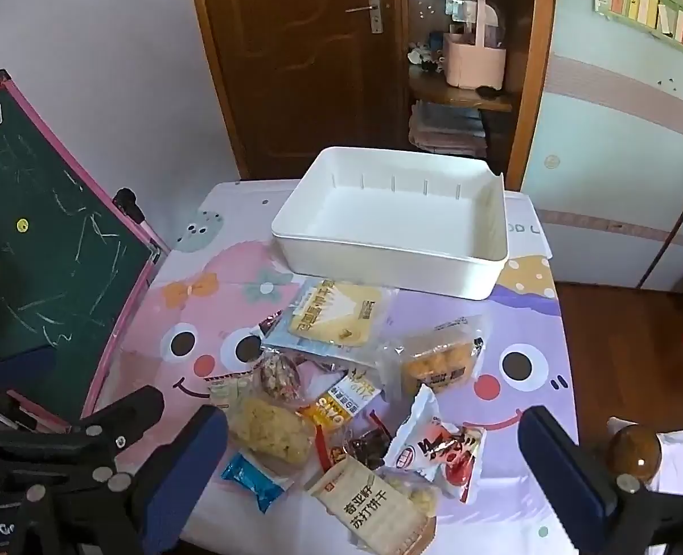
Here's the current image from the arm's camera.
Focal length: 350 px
distance from camera to the surface at column 424, row 337 (centimetres) = 33
the surface at column 521, row 122 depth beyond the surface at column 215, row 515 (centimetres) = 49
the surface at column 354, row 469 depth (centimetres) = 30
farther from camera (the surface at column 256, row 507 vs the surface at column 465, row 57) = surface at column 465, row 57
